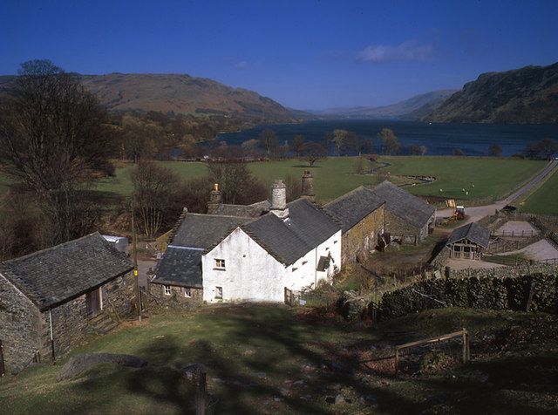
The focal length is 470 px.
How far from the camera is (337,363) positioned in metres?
15.6

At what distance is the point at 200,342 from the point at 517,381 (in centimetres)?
1228

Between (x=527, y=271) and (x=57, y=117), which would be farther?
(x=57, y=117)

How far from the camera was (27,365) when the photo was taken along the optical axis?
20.6 m

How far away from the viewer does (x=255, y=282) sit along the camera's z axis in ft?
86.5

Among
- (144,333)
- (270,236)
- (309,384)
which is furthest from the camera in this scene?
(270,236)

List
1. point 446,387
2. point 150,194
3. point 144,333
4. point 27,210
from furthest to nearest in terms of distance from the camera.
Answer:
point 150,194
point 27,210
point 144,333
point 446,387

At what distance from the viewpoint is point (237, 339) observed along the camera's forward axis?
64.8ft

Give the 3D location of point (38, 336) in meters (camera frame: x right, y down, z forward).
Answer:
(-10.40, 5.60, 20.38)

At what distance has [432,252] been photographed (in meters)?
39.7

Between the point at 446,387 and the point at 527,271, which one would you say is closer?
the point at 446,387

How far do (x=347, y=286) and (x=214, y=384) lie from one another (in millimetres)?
17649

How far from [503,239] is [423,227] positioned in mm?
6916

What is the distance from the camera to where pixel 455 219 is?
175 ft

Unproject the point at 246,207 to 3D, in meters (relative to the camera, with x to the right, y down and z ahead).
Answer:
(-2.49, 0.03, 35.78)

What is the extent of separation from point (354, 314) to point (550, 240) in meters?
27.8

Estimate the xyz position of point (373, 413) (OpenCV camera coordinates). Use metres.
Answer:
(2.21, 4.83, 11.02)

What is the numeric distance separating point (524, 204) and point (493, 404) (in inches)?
2386

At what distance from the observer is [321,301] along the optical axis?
82.7 feet

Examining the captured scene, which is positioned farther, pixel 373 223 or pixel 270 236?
pixel 373 223

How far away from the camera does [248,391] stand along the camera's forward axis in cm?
1353

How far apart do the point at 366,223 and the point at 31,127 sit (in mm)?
30352

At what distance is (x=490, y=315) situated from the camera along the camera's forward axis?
17.8m
